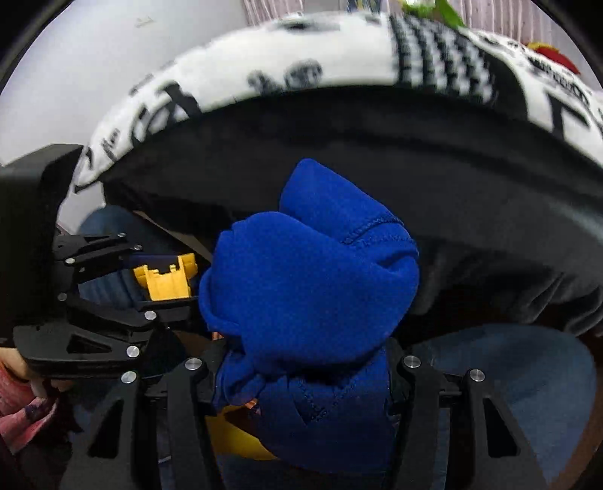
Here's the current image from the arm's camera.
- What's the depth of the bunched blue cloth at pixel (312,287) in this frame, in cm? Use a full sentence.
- The bunched blue cloth at pixel (312,287) has a depth from the camera of 6.2 cm.
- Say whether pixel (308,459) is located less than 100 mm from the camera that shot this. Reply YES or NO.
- YES
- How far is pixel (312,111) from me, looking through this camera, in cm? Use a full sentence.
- Measured from the camera, pixel (312,111) is 13.3 cm away.
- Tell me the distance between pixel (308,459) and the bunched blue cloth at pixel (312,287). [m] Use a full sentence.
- The real-world distance between pixel (308,459) and the bunched blue cloth at pixel (312,287) is approximately 0.066 m.
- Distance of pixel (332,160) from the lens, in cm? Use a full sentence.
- The distance between the lens and pixel (332,160) is 16.8 cm.
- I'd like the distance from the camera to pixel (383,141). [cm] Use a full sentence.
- Looking through the camera, pixel (383,141) is about 13.8 cm away.
